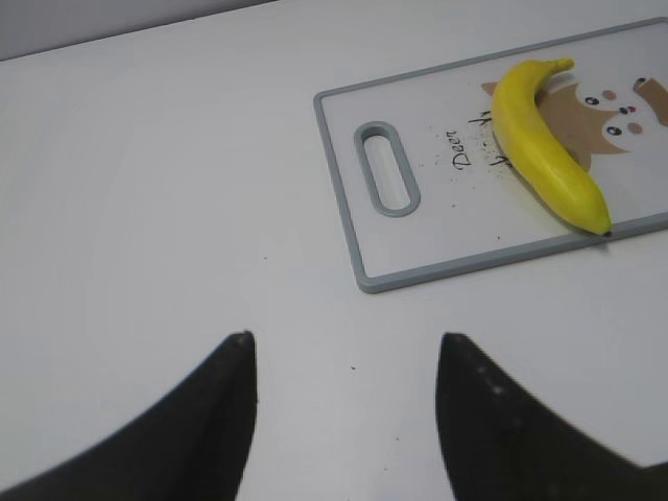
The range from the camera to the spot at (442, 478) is 12.1 inches.
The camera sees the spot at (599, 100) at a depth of 18.1 inches.
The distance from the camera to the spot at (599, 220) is 14.4 inches.
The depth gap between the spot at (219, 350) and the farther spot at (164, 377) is 10.2 inches.
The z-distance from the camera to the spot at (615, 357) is 13.2 inches.
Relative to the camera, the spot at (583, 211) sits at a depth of 14.4 inches.
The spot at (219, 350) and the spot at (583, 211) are 13.0 inches apart.
